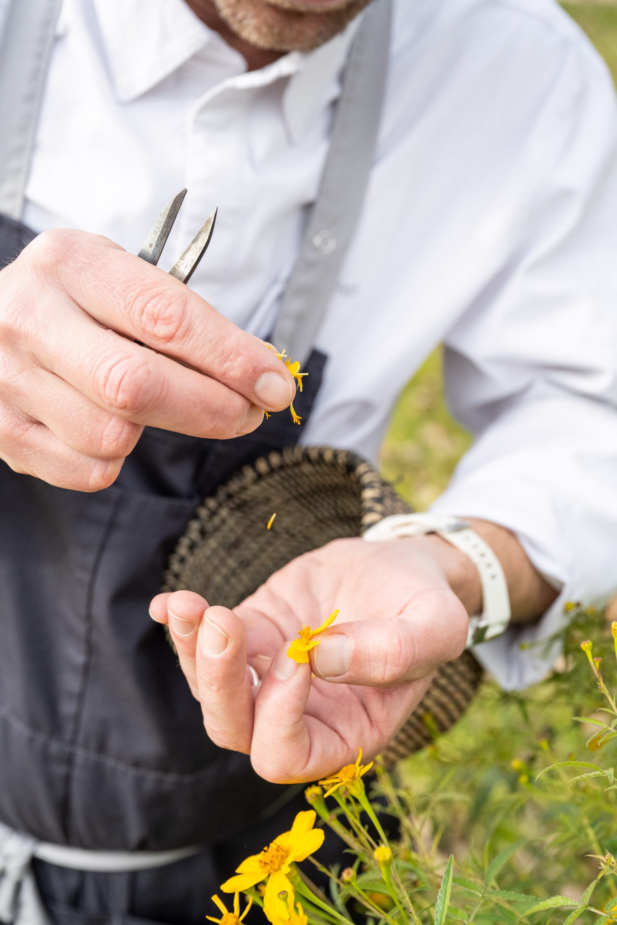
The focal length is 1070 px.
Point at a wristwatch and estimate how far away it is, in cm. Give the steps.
Location: (472, 549)
Edge pixels: (394, 515), (509, 615)
Apparent size = √((509 - 394)² + (615 - 515)²) = 152 px
True size ≈ 7.9 cm
Distance from the camera = focal length · true size / apparent size = 1070 · 7.9 / 152 = 55.6 cm
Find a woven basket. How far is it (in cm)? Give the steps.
Location: (305, 527)
Edge pixels: (229, 480), (465, 708)
Apparent size = √((465 - 229)² + (708 - 480)²) = 328 px
True size ≈ 18.8 cm
Distance from the camera = focal length · true size / apparent size = 1070 · 18.8 / 328 = 61.3 cm
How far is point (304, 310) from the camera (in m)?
0.628
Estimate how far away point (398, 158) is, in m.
0.656
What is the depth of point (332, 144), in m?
0.627
